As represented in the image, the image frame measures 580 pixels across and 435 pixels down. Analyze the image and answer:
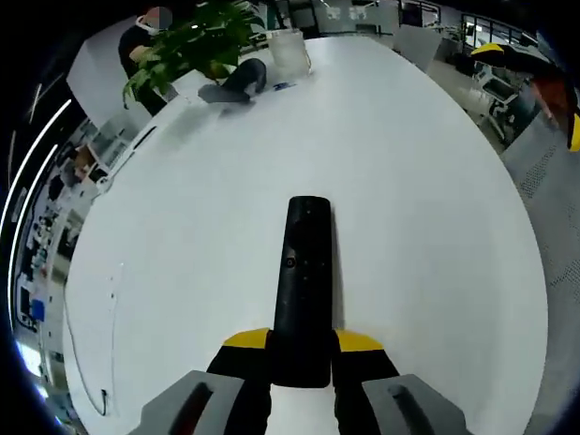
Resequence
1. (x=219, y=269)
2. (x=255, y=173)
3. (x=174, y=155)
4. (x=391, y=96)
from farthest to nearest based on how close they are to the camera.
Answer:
(x=174, y=155), (x=391, y=96), (x=255, y=173), (x=219, y=269)

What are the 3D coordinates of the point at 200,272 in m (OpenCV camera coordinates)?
(-0.093, 0.055, 0.185)

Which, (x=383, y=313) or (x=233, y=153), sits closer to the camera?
(x=383, y=313)

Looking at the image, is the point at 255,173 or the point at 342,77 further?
the point at 342,77

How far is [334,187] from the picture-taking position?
196 mm

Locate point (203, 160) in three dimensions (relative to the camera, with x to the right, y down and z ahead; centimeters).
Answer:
(-14.1, -9.3, 29.2)

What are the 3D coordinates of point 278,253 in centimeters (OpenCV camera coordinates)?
(-1.0, 3.2, 17.4)

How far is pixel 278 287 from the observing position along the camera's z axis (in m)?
0.12

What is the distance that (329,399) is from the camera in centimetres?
9.9

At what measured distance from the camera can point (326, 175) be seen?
206 millimetres

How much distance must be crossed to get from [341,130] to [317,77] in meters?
0.25

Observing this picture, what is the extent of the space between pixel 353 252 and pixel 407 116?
236 mm

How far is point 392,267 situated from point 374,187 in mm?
83

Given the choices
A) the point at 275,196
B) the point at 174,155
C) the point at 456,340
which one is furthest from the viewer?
the point at 174,155

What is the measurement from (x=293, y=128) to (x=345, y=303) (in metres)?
0.24

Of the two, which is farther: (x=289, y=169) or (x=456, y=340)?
(x=289, y=169)

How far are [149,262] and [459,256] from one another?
355mm

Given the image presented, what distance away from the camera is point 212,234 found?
20.6 cm

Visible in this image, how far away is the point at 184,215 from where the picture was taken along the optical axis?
23.8 centimetres

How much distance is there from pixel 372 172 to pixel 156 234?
0.29 meters

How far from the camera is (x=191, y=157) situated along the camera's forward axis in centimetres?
31.2

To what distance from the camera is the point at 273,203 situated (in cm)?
20.5

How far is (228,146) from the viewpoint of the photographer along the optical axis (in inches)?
11.45
